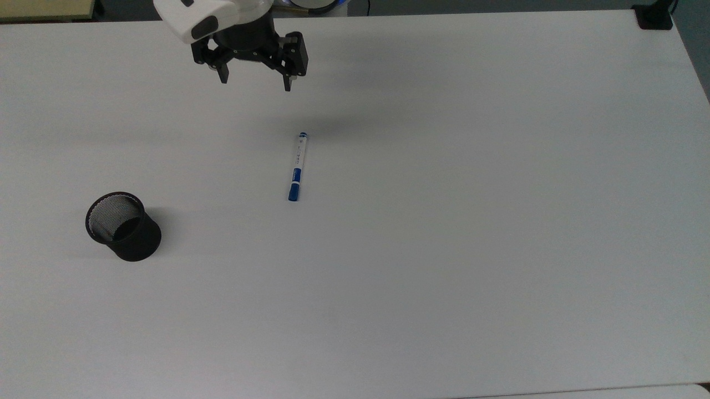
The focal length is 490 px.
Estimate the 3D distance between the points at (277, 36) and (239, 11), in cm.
10.3
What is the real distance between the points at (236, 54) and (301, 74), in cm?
8.9
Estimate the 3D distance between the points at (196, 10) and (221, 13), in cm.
2.5
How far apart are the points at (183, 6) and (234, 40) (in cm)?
7.8
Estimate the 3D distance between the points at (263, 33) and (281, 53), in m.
0.075
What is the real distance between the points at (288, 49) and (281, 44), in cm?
1.3
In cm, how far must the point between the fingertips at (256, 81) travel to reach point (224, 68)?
4.7
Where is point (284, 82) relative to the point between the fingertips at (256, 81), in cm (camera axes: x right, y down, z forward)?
4.4, 0.7, -2.4
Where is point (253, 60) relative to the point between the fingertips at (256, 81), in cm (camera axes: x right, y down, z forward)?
0.8, -1.3, -6.4
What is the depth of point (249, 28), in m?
0.572
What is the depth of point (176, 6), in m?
0.520
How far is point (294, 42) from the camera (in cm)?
62.8
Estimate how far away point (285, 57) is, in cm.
67.7
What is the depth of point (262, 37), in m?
0.597
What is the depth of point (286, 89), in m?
0.715
